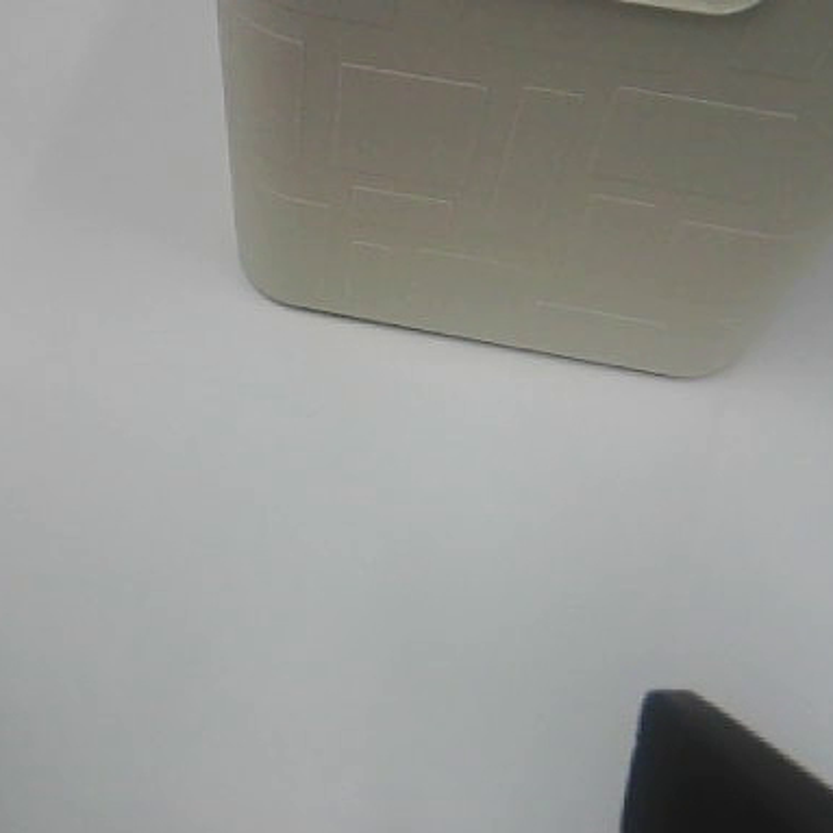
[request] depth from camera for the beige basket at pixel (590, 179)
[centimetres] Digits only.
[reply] 38.6
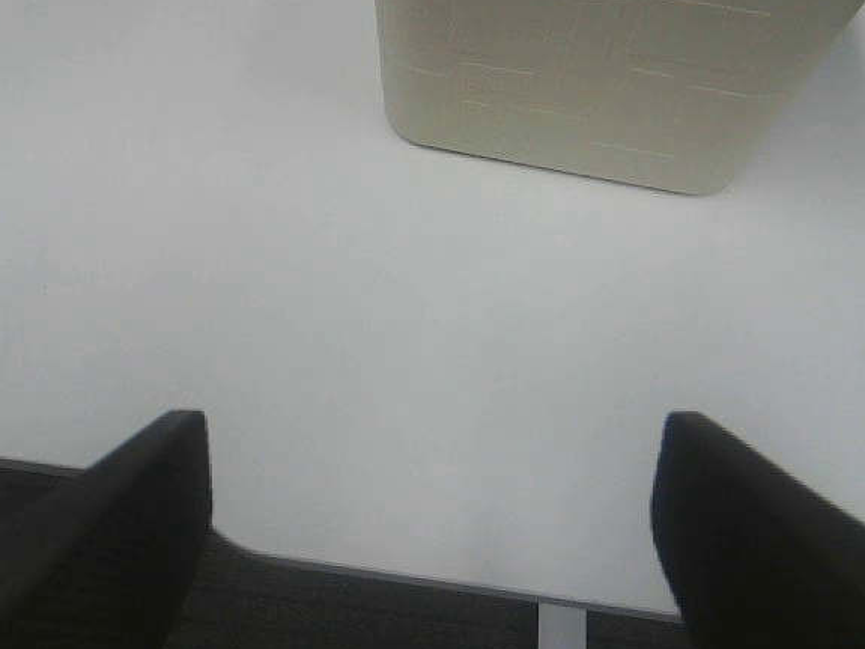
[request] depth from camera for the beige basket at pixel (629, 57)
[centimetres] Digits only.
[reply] 38.6
